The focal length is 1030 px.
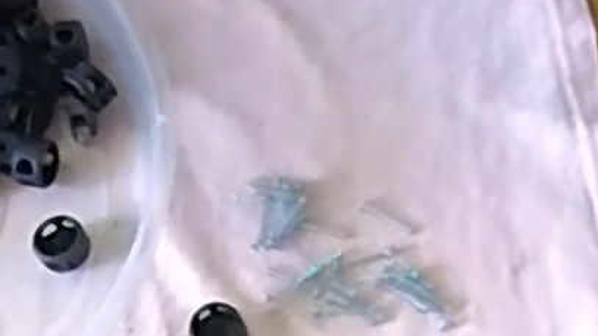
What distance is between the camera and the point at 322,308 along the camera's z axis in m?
0.33

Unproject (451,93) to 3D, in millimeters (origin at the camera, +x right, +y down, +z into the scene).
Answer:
(55, -27, 369)

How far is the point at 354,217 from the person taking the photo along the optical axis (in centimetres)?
34.6

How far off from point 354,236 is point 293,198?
24mm

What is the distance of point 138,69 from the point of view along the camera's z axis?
0.35 meters

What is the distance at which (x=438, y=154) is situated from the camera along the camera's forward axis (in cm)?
35.7

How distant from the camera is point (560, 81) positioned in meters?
0.37

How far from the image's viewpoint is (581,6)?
1.256 ft

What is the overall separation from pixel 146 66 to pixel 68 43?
0.04 meters

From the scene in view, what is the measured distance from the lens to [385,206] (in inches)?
13.72

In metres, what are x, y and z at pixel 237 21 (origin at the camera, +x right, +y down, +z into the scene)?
(-0.023, -0.054, 0.382)

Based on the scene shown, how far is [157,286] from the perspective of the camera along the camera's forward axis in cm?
33.5

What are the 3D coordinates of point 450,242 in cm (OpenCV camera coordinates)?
(5.0, 2.5, 34.2)

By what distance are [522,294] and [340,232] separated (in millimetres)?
63

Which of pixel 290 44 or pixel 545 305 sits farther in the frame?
pixel 290 44

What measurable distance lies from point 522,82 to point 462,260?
7.3cm

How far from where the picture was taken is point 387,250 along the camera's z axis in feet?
1.11

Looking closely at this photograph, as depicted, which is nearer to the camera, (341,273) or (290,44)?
(341,273)

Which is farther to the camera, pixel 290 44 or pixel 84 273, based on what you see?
pixel 290 44

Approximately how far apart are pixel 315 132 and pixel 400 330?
78 mm
